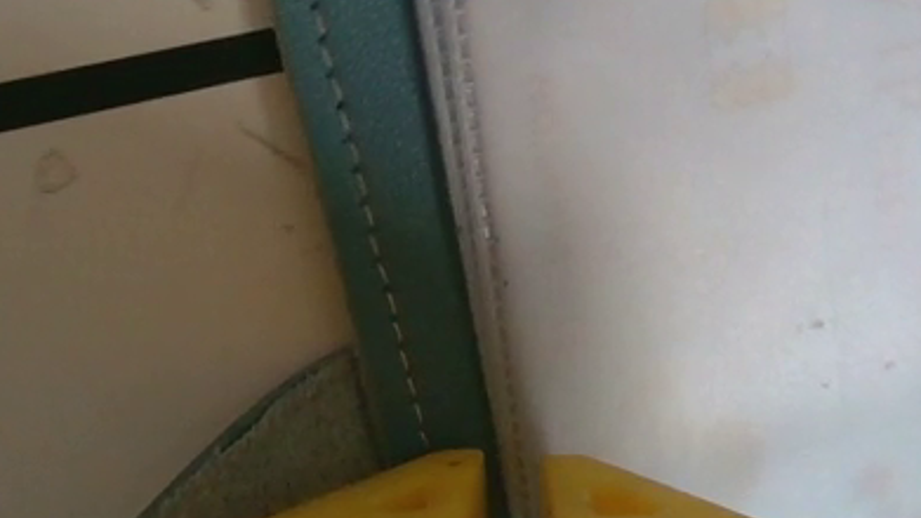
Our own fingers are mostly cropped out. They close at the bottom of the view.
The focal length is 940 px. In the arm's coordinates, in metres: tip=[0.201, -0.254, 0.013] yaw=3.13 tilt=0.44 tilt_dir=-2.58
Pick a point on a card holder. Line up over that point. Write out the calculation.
Card holder: pixel (856, 201)
Going straight down, the gripper lands at: (507, 492)
Offset right in the image ≈ 0.039 m
Offset up in the image ≈ 0.027 m
Image right, in the arm's axes = (cos(yaw), sin(yaw)) = (cos(3.13), sin(3.13)) = (-1.000, 0.012)
Image up, in the arm's axes = (-sin(yaw), cos(yaw)) = (-0.012, -1.000)
Move = offset right × image right + offset up × image up = 0.039 × (-1.000, 0.012) + 0.027 × (-0.012, -1.000) = (-0.039, -0.027) m
New position = tip + move = (0.201, -0.254) + (-0.039, -0.027) = (0.162, -0.281) m
Length of the move = √((-0.039)² + (-0.027)²) = 0.047 m
Already lined up (within 0.02 m)? 0.047 ≥ 0.02, so no
